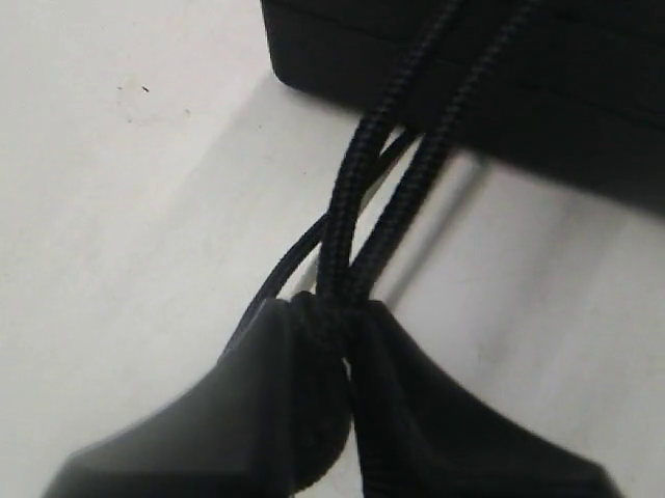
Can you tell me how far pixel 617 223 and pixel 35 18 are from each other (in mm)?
371

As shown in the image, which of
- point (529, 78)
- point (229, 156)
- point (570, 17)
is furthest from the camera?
point (229, 156)

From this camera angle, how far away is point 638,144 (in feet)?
0.726

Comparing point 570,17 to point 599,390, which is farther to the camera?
point 599,390

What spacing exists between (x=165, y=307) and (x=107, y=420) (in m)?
0.062

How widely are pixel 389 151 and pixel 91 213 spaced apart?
172 mm

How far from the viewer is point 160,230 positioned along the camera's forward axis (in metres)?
0.287

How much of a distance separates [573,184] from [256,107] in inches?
7.10

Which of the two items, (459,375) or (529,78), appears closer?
(529,78)

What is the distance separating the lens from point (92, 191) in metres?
0.298

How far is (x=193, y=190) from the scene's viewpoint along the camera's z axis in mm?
292

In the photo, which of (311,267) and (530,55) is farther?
(311,267)

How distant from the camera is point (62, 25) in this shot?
1.091 feet

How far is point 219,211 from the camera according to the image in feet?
0.941

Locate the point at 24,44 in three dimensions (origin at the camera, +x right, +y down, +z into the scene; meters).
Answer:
(-0.197, -0.117, 0.331)

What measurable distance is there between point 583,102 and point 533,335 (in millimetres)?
113

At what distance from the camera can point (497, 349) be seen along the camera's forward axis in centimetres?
25.2

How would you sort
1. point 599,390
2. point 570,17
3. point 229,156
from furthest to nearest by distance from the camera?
point 229,156 > point 599,390 > point 570,17

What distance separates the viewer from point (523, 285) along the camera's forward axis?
0.853 ft

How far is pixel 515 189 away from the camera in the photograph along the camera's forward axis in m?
0.274

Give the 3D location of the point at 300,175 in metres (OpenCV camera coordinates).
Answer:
(-0.017, -0.028, 0.288)

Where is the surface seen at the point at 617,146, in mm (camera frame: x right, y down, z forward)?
(126, -35, 228)

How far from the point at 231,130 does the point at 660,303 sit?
0.797 ft
